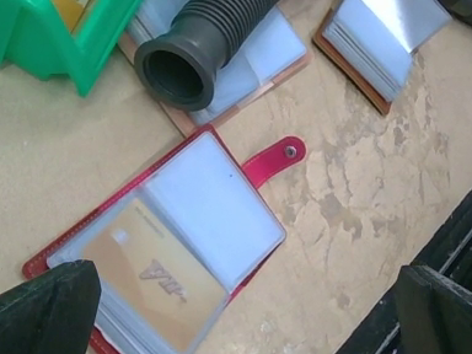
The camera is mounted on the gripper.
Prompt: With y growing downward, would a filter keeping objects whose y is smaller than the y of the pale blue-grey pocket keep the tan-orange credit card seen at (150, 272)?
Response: No

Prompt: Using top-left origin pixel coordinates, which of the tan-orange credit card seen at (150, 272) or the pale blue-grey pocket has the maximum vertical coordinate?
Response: The tan-orange credit card

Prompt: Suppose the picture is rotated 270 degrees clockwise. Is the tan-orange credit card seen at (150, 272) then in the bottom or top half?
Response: Bottom

